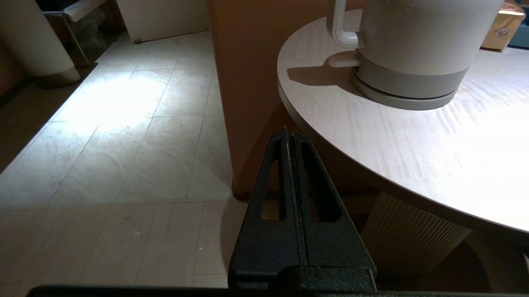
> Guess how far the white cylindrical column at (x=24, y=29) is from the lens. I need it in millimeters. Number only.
1463
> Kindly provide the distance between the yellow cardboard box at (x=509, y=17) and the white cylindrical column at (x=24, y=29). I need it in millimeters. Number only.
2046
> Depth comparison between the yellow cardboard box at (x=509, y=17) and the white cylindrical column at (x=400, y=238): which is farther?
white cylindrical column
